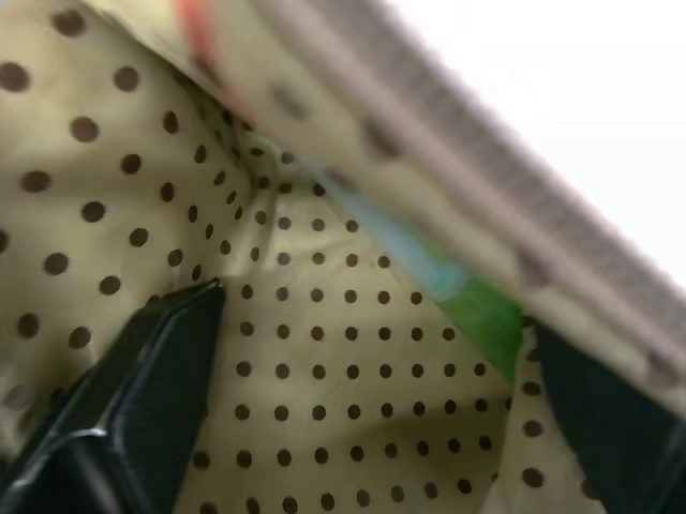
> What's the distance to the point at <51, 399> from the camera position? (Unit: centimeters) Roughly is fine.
About 7 centimeters.
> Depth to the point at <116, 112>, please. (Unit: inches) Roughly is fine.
About 3 inches.
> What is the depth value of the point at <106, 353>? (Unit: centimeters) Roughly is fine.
About 7 centimeters.
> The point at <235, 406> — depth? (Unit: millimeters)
About 102 millimeters.
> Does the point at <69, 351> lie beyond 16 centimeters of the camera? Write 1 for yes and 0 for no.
0
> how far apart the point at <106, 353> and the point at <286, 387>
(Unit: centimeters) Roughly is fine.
About 5 centimeters.
